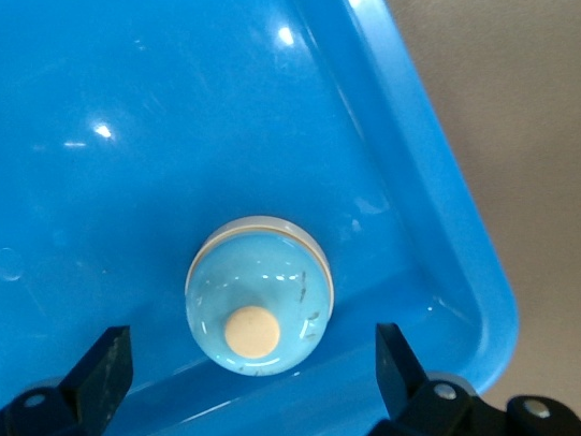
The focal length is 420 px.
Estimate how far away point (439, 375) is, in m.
0.133
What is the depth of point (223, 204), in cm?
18.6
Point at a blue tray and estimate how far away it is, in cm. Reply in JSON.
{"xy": [149, 115], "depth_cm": 18.0}
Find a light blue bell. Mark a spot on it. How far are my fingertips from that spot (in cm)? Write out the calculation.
Where the fingertips would meet: at (253, 332), depth ≈ 16.4 cm
Light blue bell: at (258, 295), depth ≈ 15.2 cm
Ahead = object depth - fingertip depth = 15.2 - 16.4 = -1.2 cm
Right of the fingertips ≈ 0.3 cm
Down from the fingertips ≈ -1.8 cm
Distance = √(ahead² + right² + down²) = √((-1.2)² + 0.3² + (-1.8)²) = 2.2 cm
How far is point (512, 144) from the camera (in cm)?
17.9
